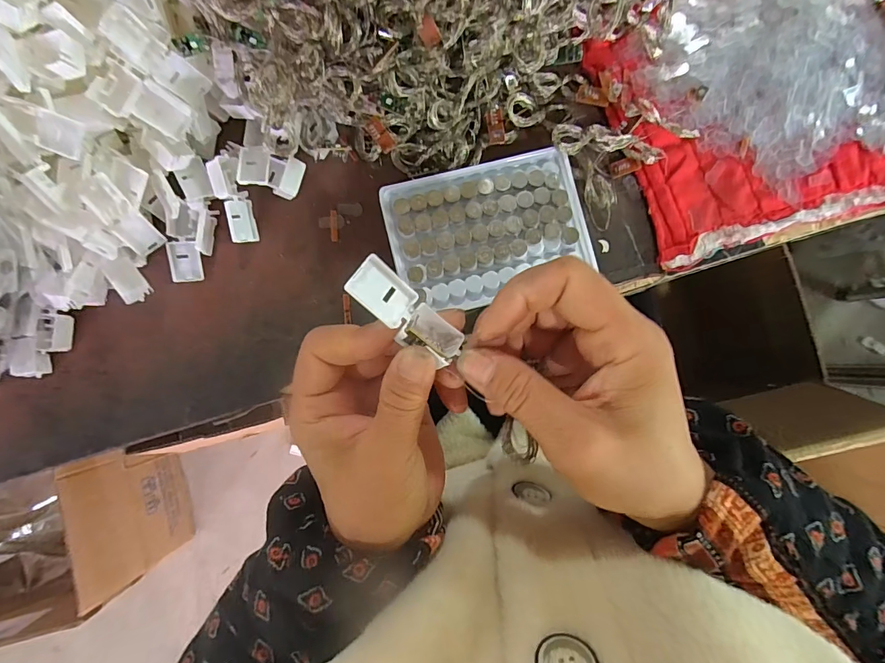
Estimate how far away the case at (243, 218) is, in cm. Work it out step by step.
Endpoints: (236, 197), (246, 243)
True size: about 3.2 cm
Size in the image = sqrt((246 - 236)^2 + (243 - 197)^2) = 47 px
Focal length: about 430 px
Depth = focal length * true size / size in the image = 430 * 3.2 / 47 = 29.3 cm
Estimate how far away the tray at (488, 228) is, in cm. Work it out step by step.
Endpoints: (392, 256), (583, 210)
True size: about 13.4 cm
Size in the image = sqrt((583 - 392)^2 + (256 - 210)^2) = 196 px
Depth = focal length * true size / size in the image = 430 * 13.4 / 196 = 29.4 cm
